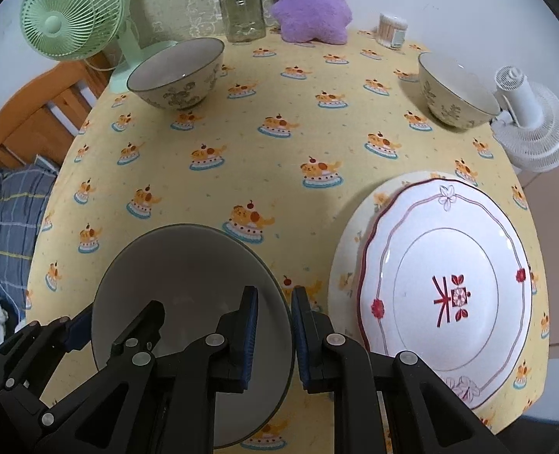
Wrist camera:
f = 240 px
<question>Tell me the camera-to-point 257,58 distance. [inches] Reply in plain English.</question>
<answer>Point 257,58 sits about 12.2 inches away.</answer>
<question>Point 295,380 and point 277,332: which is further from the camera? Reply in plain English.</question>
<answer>It's point 295,380.</answer>
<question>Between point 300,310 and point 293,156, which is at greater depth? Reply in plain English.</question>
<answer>Looks like point 293,156.</answer>
